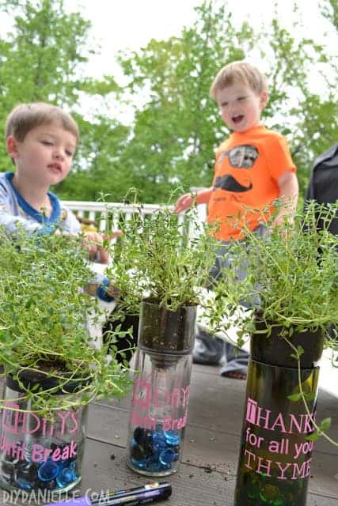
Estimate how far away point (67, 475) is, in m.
0.586
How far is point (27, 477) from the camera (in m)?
0.568
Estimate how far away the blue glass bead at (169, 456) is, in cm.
67.1
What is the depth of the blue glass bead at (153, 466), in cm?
66.4
